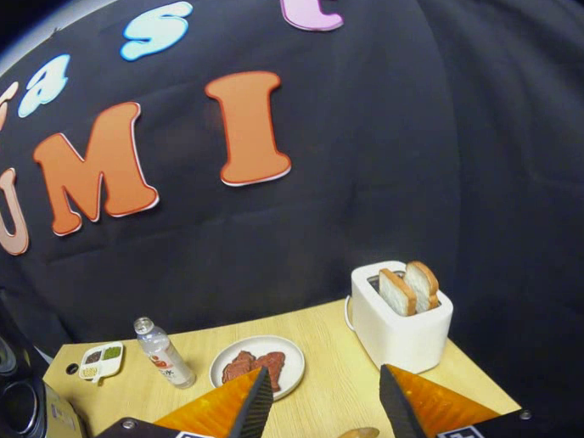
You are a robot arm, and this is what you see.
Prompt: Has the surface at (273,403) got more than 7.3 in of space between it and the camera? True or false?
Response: true

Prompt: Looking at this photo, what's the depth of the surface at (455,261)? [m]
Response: About 0.761 m.

